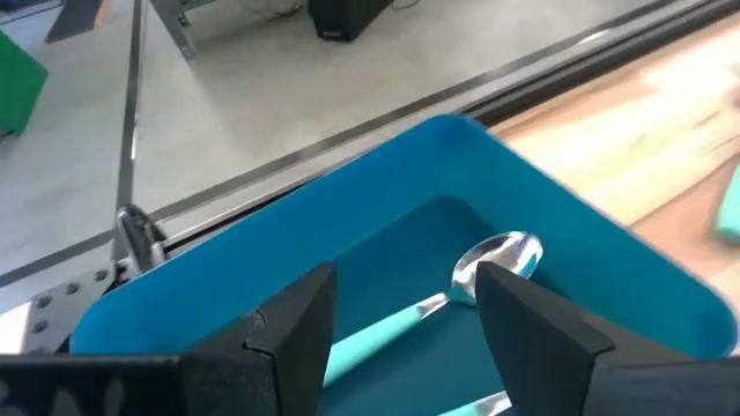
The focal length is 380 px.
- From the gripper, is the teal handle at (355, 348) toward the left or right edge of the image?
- Left
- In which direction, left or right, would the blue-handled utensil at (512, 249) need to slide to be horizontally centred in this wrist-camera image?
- Left
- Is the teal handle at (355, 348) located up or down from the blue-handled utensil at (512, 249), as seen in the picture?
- Down
